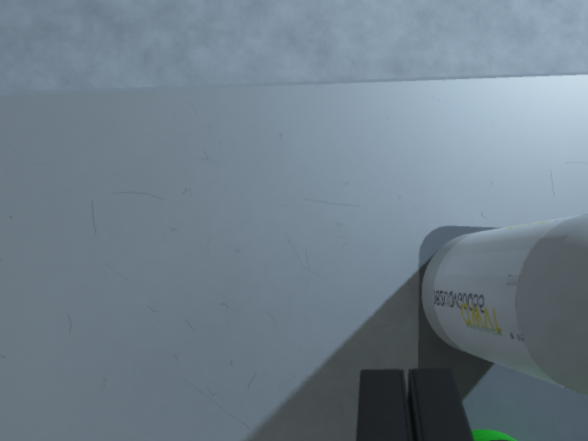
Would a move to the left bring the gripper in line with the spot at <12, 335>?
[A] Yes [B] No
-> [A]
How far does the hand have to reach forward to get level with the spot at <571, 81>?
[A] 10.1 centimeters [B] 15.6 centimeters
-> [B]
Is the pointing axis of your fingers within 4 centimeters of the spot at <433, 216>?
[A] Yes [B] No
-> [A]
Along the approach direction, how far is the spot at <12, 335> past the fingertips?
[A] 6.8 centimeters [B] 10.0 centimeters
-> [A]
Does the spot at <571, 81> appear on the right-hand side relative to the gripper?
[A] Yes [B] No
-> [A]
